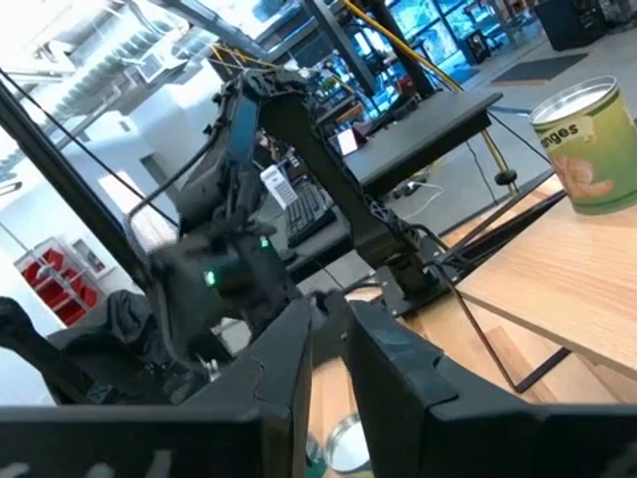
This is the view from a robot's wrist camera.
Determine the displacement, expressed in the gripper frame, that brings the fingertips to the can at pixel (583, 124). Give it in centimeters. 22.9cm right, then 2.3cm up, then 26.7cm forward.
